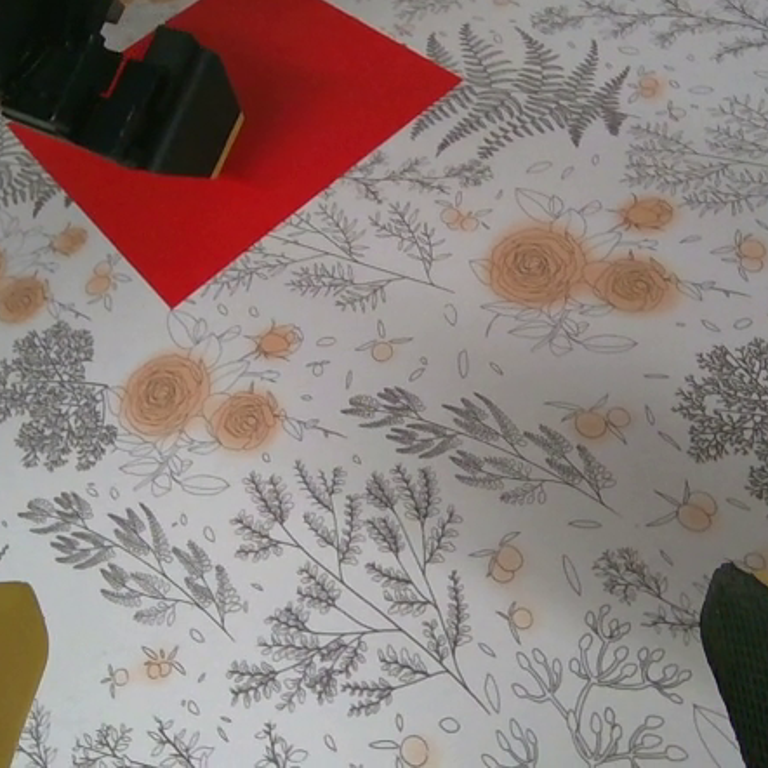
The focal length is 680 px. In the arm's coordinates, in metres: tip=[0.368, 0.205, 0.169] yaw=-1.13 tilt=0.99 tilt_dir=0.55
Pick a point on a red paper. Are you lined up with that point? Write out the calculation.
Red paper: at (325, 86)
Where the gripper would land if it went straight down: (456, 696)
Error right in the picture: about -0.050 m
Error up in the picture: about 0.308 m
Picture right, in the arm's axes = (cos(yaw), sin(yaw)) = (cos(-1.13), sin(-1.13)) = (0.427, -0.904)
Picture up, in the arm's axes = (-sin(yaw), cos(yaw)) = (0.904, 0.427)
Move = error right * picture right + error up * picture up = -0.050 * (0.427, -0.904) + 0.308 * (0.904, 0.427) = (0.257, 0.177) m
Goal = tip + move = (0.368, 0.205) + (0.257, 0.177) = (0.625, 0.382) m
Length of the move = sqrt(0.257^2 + 0.177^2) = 0.312 m
Lined up (within 0.02 m)? 0.312 >= 0.02, so no
